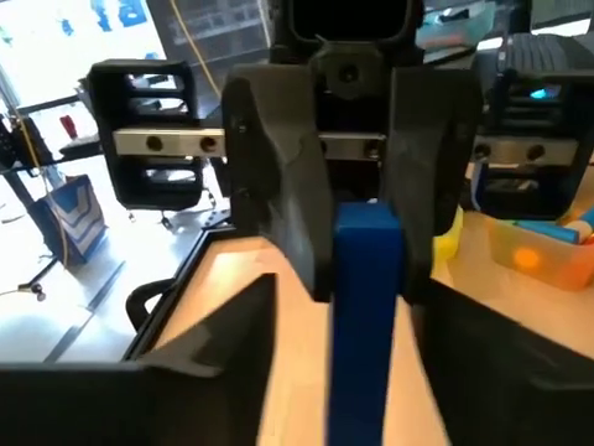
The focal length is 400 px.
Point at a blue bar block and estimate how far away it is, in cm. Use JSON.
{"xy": [366, 236], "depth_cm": 8.4}
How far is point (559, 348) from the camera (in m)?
0.066
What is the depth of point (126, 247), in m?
2.803
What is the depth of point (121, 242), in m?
2.872
